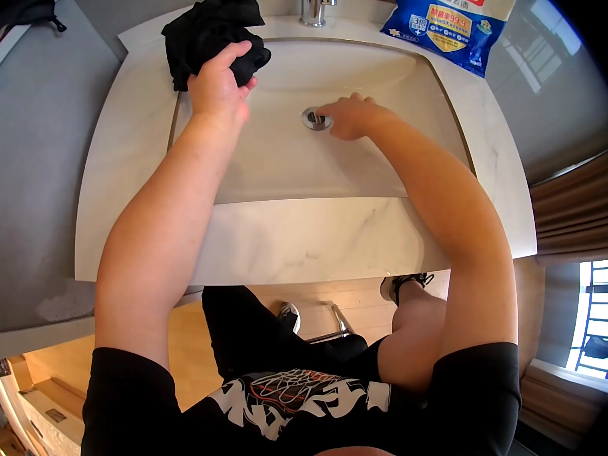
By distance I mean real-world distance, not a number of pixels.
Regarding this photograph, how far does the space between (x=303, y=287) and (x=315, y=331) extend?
20.8 cm

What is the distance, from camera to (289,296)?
0.983m

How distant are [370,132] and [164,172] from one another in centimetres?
25.2

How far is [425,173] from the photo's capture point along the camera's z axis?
0.225 m

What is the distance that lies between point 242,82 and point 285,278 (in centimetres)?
24.0

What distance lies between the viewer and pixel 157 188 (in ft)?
0.593

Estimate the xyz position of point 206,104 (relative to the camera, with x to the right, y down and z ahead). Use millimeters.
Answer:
(-94, -127, 197)

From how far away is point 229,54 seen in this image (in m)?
0.180

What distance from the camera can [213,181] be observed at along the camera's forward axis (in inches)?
8.55

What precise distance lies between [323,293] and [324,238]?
0.801 metres

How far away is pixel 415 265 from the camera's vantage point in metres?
0.251

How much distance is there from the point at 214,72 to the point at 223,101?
0.113 feet

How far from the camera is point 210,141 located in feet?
0.674

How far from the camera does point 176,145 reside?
7.74 inches

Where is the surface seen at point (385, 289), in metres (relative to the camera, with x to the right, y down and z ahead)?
(0.248, 0.180, 0.660)

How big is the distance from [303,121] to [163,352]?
433mm

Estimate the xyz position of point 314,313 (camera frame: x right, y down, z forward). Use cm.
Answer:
(5.0, 37.2, 97.3)

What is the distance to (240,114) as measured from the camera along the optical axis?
0.231m
